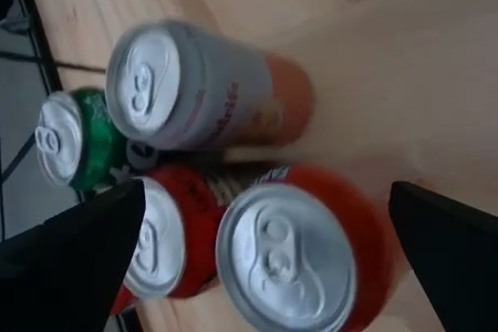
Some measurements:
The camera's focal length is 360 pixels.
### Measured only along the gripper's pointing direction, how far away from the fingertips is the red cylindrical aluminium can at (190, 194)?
Approx. 4.8 cm.

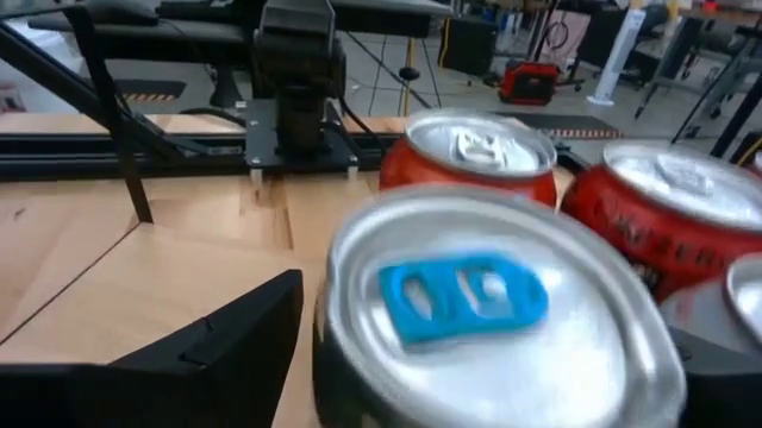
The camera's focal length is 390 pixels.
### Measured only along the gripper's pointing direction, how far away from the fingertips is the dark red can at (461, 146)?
Approx. 4.3 cm.

